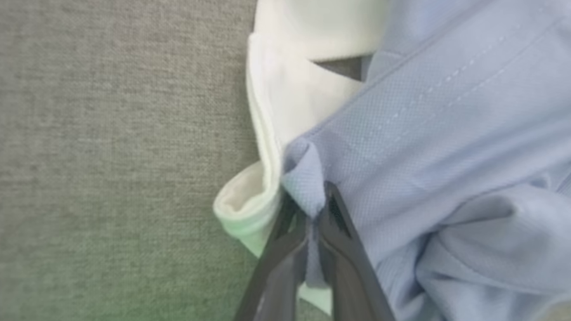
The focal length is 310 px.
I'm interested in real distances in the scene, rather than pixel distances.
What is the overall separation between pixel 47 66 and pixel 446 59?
0.121m

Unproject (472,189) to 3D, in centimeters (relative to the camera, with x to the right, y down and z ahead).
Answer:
(6.4, 1.0, 10.1)

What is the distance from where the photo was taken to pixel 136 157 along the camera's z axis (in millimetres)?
95

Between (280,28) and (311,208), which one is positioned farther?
(280,28)

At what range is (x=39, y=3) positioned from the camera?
96 mm

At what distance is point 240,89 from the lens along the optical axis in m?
0.109

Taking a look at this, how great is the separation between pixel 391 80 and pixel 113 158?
87 mm

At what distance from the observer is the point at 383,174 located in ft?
0.322

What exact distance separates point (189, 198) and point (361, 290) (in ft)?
0.195

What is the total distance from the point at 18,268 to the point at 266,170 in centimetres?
7.1

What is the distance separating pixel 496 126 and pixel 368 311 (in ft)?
0.262

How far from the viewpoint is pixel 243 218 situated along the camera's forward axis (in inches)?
3.43

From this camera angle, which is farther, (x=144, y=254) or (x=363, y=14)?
(x=363, y=14)

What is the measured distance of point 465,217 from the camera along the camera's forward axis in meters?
0.099

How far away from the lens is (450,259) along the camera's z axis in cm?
9.9

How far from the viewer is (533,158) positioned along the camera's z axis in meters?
0.106

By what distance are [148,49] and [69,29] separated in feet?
0.076

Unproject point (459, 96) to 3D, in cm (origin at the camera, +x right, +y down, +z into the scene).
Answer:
(5.6, -2.1, 9.6)

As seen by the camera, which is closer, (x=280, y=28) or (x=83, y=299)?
(x=83, y=299)

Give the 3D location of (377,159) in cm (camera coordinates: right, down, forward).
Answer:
(3.0, 0.0, 9.8)

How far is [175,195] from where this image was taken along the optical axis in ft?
0.316
